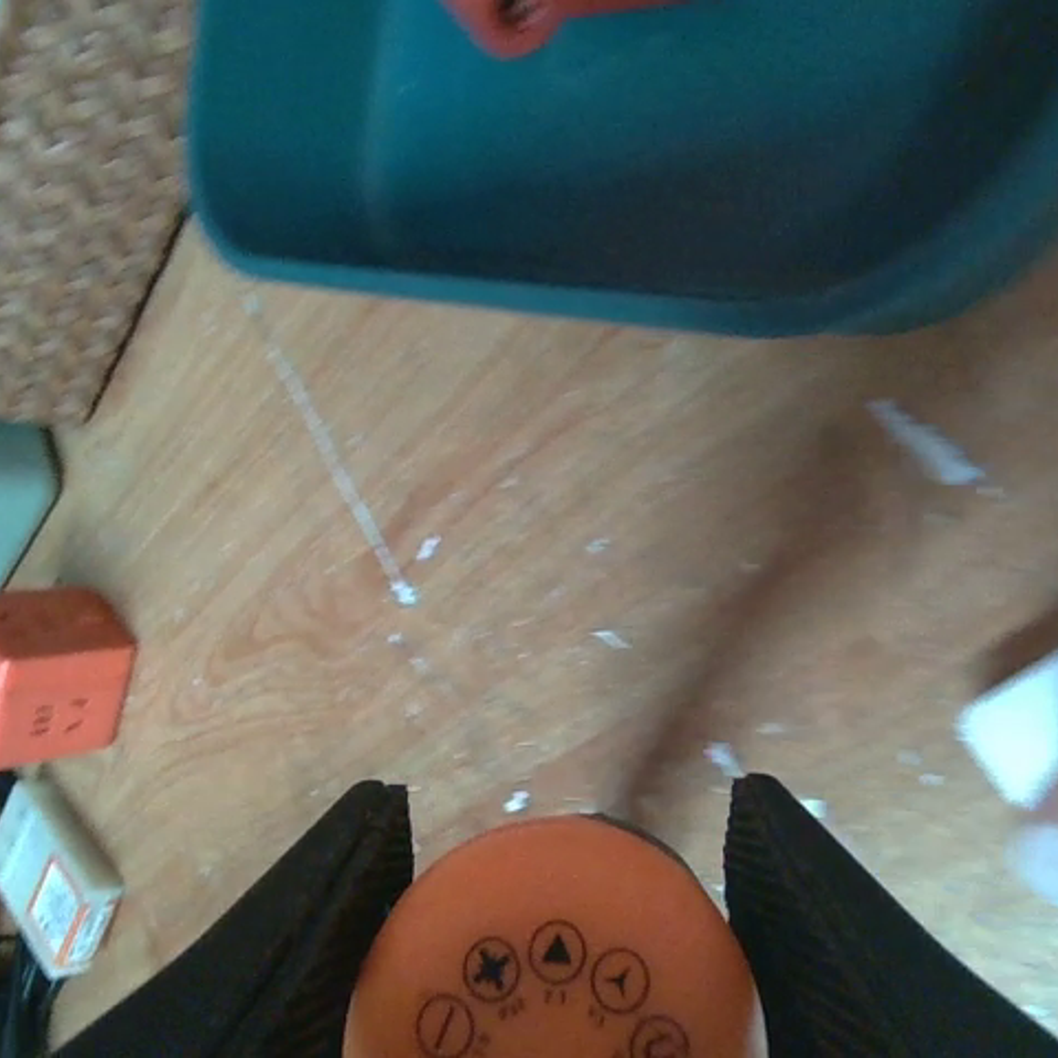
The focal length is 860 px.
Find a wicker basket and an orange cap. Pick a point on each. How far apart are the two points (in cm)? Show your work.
Wicker basket: pixel (58, 210), depth ≈ 33.3 cm
Orange cap: pixel (554, 937), depth ≈ 7.1 cm
Offset in the image plane ≈ 25.3 cm
Depth offset = 33.3 - 7.1 = 26.2 cm
Total distance = √(offset in the image plane² + depth offset²) = √(25.3² + 26.2²) = 36.4 cm
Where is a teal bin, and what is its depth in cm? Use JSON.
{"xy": [726, 166], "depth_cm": 21.1}
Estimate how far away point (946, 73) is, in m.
0.180
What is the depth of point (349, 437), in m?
0.307
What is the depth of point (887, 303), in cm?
12.6
